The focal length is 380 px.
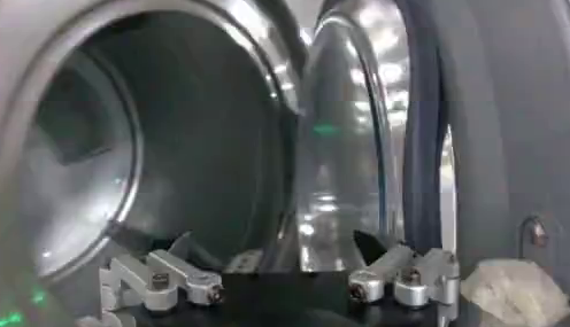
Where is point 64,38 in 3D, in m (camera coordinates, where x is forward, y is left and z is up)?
(0.315, 0.193, 0.110)

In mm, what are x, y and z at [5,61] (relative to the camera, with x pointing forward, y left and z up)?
(278, 219, 80)

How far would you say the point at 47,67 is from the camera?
0.305 meters

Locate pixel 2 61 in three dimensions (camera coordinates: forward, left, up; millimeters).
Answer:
(277, 220, 80)

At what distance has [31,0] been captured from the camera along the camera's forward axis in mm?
288

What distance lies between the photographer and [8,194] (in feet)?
0.940

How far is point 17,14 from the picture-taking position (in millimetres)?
281

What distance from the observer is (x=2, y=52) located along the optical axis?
276mm

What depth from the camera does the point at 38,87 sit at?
300 mm

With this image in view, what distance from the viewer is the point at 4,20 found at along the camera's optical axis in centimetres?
27.4

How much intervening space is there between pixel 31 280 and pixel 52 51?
196 millimetres

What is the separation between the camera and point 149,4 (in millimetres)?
386

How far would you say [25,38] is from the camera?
288 millimetres
